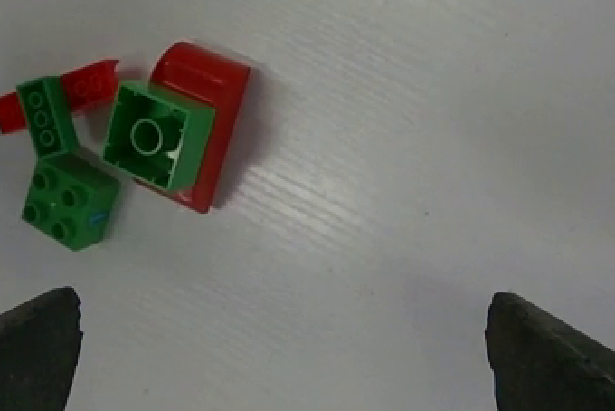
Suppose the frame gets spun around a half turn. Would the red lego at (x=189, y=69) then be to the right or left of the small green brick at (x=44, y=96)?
left

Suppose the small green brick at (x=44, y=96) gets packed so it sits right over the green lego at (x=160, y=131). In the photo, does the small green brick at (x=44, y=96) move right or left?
right

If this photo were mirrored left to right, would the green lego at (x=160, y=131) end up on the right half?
yes

